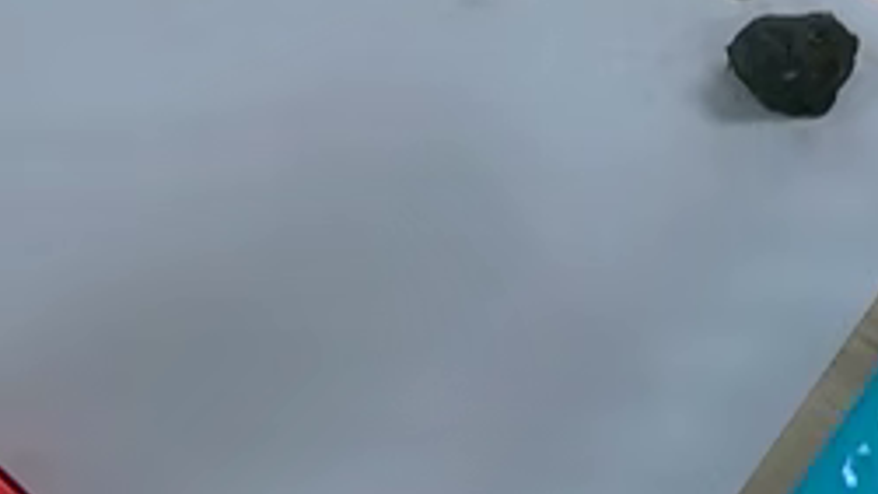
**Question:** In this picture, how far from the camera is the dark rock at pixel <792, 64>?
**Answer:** 32.4 cm

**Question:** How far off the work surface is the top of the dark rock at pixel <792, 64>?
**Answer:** 1.8 cm

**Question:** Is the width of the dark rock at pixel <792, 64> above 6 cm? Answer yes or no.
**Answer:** no

